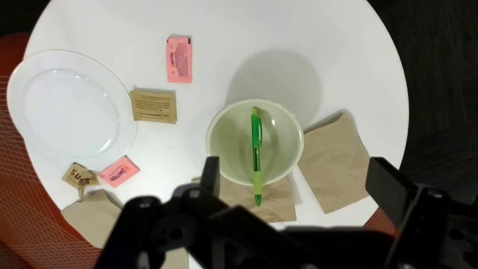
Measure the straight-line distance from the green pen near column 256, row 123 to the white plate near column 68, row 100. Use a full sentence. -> A straight line from the green pen near column 256, row 123 to the white plate near column 68, row 100 would be 27.3cm long.
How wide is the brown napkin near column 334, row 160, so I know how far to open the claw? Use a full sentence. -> A gripper closing on the brown napkin near column 334, row 160 needs an opening of about 10.8cm.
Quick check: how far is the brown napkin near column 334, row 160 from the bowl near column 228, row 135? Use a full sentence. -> Measured point to point, the brown napkin near column 334, row 160 and the bowl near column 228, row 135 are 18.3cm apart.
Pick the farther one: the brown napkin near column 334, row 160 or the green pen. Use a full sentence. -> Depth comparison of the brown napkin near column 334, row 160 and the green pen: the farther is the brown napkin.
